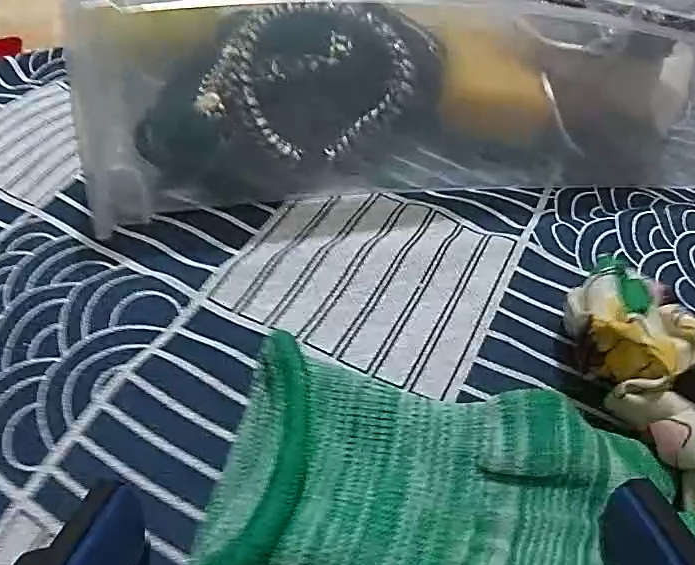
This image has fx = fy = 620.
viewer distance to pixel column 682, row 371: 13.6 cm
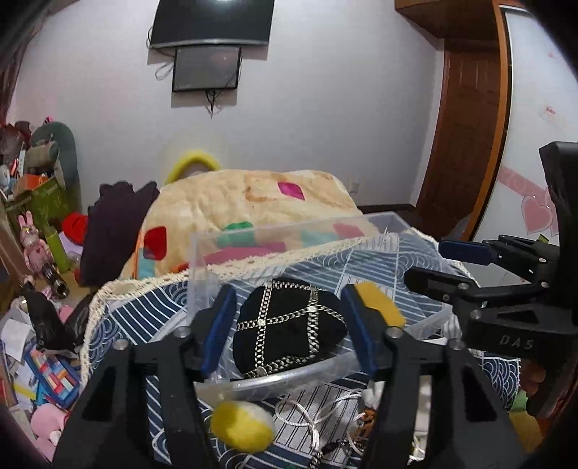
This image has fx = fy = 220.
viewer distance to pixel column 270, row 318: 18.9 cm
